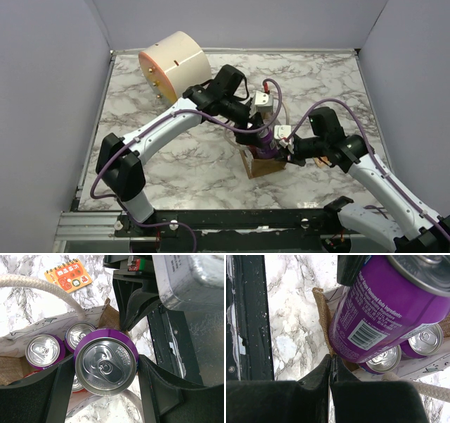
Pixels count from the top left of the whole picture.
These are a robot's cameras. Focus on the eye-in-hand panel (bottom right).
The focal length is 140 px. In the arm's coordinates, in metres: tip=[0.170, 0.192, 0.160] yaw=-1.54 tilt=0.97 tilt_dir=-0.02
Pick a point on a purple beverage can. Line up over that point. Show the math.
Purple beverage can: at (376, 314)
Going straight down, the gripper lands at: (328, 354)
Error right in the picture ≈ 0.021 m
Error up in the picture ≈ 0.026 m
Picture right, in the arm's axes = (cos(yaw), sin(yaw)) = (cos(-1.54), sin(-1.54)) = (0.031, -1.000)
Picture up, in the arm's axes = (-sin(yaw), cos(yaw)) = (1.000, 0.031)
Move = error right × picture right + error up × picture up = 0.021 × (0.031, -1.000) + 0.026 × (1.000, 0.031) = (0.027, -0.020) m
Target = tip + move = (0.170, 0.192) + (0.027, -0.020) = (0.197, 0.172) m
Length of the move = √(0.027² + (-0.020)²) = 0.034 m
Lined up before the move (within 0.02 m)? 0.034 ≥ 0.02, so no
